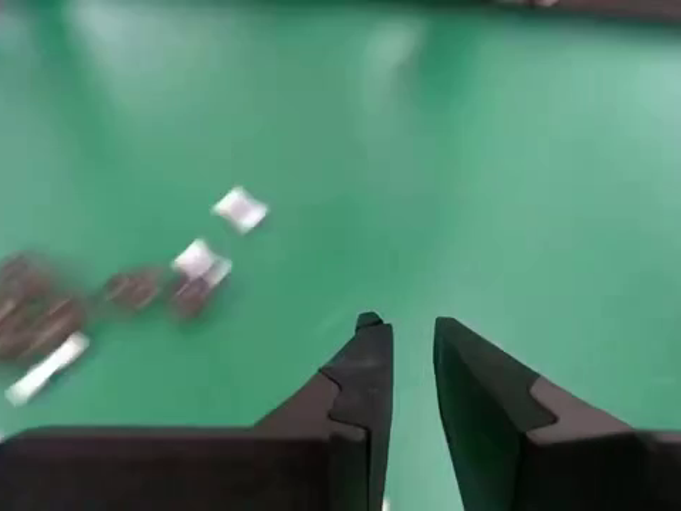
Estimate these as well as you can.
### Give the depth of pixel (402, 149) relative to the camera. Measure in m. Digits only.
0.274

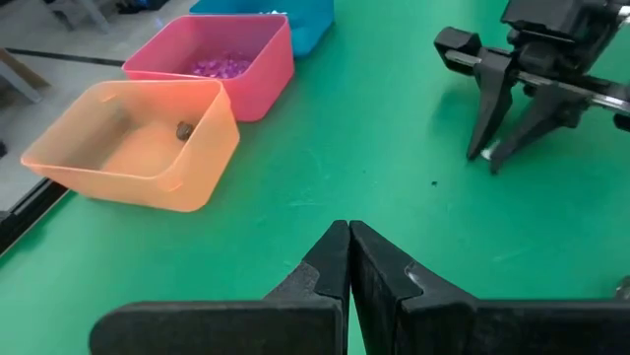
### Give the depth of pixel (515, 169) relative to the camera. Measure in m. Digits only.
0.289

